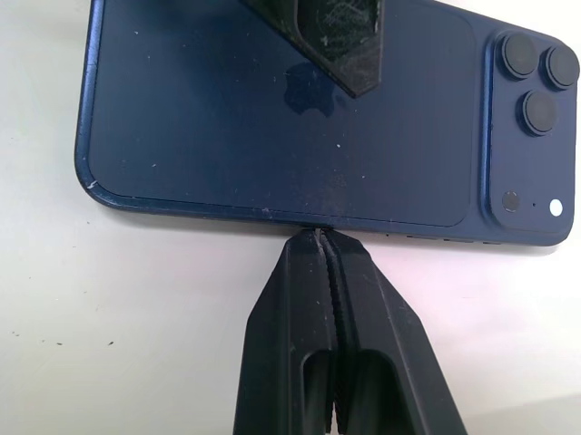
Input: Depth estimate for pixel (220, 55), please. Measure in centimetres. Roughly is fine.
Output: 9 cm
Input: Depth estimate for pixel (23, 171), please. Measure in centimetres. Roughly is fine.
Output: 9 cm
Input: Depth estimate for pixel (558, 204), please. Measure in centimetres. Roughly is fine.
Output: 13 cm
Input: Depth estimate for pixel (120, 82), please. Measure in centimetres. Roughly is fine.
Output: 8 cm
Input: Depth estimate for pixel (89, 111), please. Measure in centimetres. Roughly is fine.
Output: 8 cm
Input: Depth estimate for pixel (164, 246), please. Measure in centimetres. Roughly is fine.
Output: 10 cm
